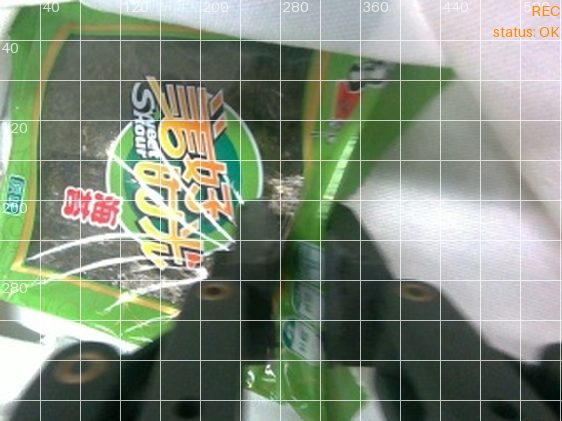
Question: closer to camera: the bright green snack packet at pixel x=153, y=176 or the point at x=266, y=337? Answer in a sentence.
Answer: Of the bright green snack packet at pixel x=153, y=176 and the point at x=266, y=337, nearest the camera position is the point at x=266, y=337.

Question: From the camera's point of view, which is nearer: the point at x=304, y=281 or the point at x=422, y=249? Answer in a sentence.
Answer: For the point at x=304, y=281 versus the point at x=422, y=249, closer to the camera is the point at x=304, y=281.

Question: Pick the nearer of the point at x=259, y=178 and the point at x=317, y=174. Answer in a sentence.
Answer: In the comparison between the point at x=259, y=178 and the point at x=317, y=174, the closer to the camera is the point at x=317, y=174.

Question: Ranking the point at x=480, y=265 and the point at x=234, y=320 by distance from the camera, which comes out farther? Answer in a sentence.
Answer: Of the point at x=480, y=265 and the point at x=234, y=320, the camera is farther from the point at x=480, y=265.

